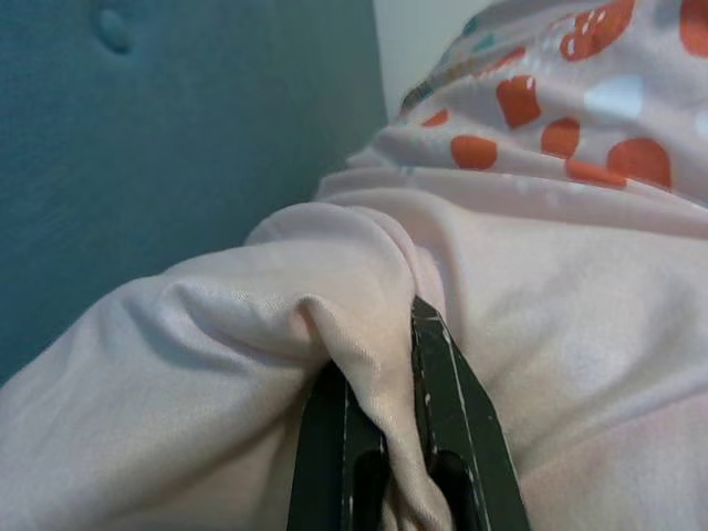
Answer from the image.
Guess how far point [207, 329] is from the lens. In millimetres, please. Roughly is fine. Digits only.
85

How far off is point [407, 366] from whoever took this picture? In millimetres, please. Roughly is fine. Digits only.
78

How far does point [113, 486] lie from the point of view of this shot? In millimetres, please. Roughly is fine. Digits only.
73

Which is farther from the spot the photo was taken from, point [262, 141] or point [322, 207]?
point [262, 141]

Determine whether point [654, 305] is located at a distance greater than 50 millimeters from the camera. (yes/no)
yes

